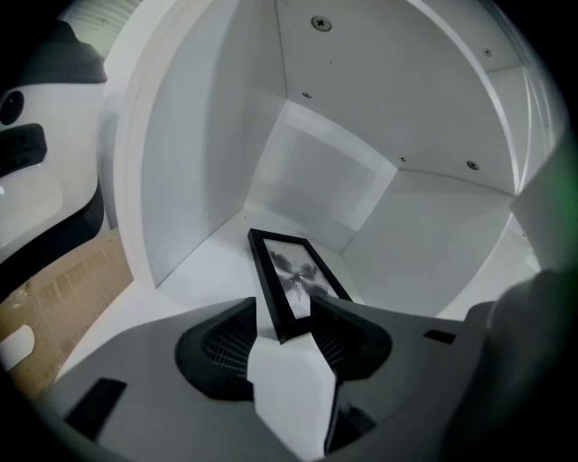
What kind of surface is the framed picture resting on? A smooth white shelf surface
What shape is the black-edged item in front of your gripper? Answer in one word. Rectangular
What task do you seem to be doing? I seem to be picking up or placing a black picture frame in a white shelf compartment.
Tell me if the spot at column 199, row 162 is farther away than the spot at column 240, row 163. No
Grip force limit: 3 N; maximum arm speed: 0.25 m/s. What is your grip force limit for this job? 3 N
